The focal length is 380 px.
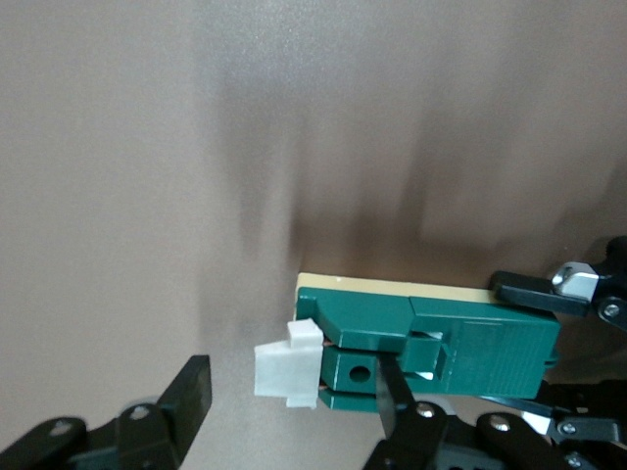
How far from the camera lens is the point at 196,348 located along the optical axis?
209mm

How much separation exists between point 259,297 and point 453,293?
0.098 meters

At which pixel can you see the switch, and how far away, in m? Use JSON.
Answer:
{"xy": [460, 352], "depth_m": 0.170}

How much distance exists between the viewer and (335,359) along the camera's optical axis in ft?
0.503

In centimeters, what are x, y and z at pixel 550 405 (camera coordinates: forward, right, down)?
(18.3, 11.4, 8.2)

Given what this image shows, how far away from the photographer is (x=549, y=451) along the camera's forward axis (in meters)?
0.092

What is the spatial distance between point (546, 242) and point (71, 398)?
0.278 m

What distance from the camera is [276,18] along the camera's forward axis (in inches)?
6.23

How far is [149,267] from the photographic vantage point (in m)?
0.194

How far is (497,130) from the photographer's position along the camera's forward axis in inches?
6.74

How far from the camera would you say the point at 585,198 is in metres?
0.181

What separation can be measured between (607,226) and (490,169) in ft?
0.224

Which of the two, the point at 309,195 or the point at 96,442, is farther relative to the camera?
the point at 309,195

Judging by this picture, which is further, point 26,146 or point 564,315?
point 564,315

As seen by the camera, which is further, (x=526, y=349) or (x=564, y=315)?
(x=564, y=315)

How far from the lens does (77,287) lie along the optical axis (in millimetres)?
198

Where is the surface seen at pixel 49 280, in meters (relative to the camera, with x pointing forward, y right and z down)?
(0.198, -0.140, 0.023)

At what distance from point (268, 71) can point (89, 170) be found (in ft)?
0.319
